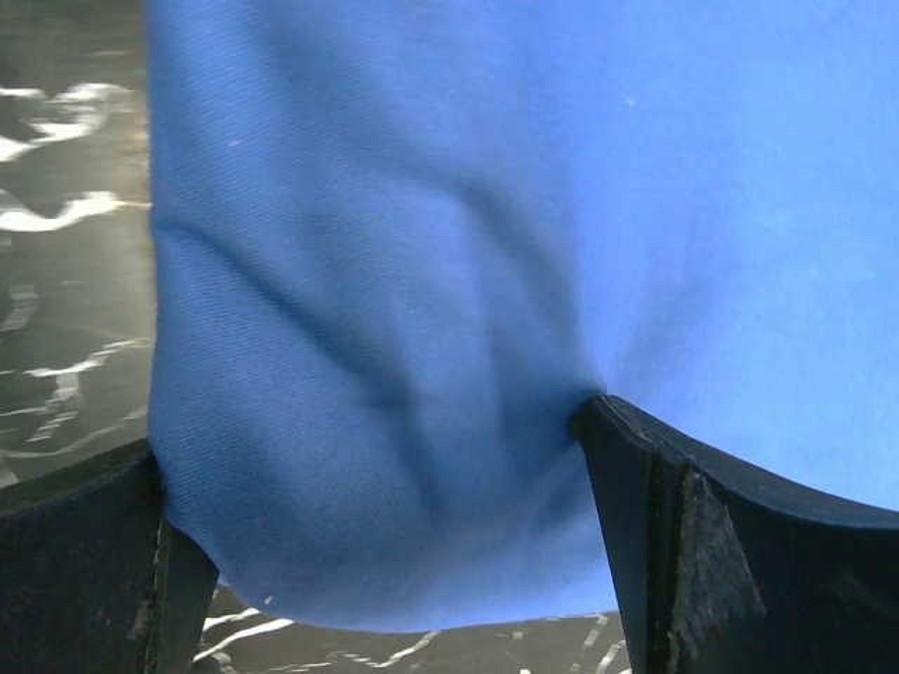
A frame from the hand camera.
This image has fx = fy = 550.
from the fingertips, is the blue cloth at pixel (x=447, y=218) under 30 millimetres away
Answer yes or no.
no
